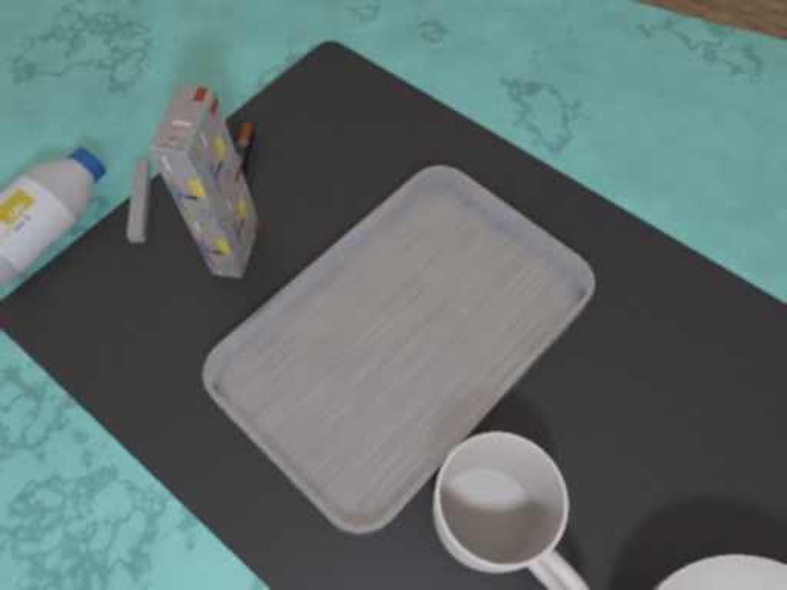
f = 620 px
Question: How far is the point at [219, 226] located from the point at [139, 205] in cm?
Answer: 13.6 cm

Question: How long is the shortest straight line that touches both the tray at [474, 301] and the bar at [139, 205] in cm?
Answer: 13.4 cm

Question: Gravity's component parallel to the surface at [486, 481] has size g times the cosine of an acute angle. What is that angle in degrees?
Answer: 90°

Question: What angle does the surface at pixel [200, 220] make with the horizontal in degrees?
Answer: 90°

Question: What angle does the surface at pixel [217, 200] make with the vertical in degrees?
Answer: 1°

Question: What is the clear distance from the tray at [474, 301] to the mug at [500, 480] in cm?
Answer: 0.7 cm

